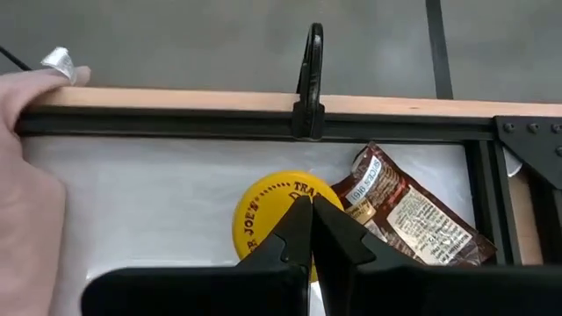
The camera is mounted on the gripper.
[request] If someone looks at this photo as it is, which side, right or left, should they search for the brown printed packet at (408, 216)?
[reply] right
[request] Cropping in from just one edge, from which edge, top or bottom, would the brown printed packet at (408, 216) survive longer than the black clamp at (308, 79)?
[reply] top
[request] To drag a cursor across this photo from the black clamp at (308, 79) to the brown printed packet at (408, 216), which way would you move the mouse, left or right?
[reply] right
